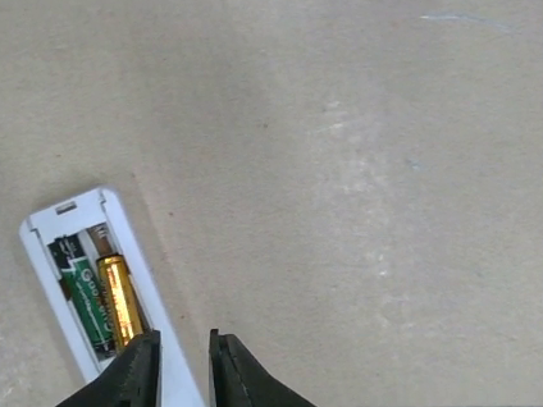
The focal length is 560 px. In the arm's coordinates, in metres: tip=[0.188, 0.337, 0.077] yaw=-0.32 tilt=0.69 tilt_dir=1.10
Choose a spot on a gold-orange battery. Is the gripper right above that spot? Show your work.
Gold-orange battery: pixel (121, 300)
Spot straight below the gripper: (166, 278)
Offset right in the picture: about -0.017 m
Offset up in the picture: about -0.002 m
Picture right, in the arm's axes = (cos(yaw), sin(yaw)) = (cos(-0.32), sin(-0.32)) = (0.949, -0.315)
Picture up, in the arm's axes = (-sin(yaw), cos(yaw)) = (0.315, 0.949)
Move = offset right * picture right + offset up * picture up = -0.017 * (0.949, -0.315) + (-0.002) * (0.315, 0.949) = (-0.017, 0.003) m
Goal = tip + move = (0.188, 0.337) + (-0.017, 0.003) = (0.171, 0.340) m
Length of the move = sqrt((-0.017)^2 + 0.003^2) = 0.017 m
Lined up (within 0.02 m)? 0.017 < 0.02, so yes
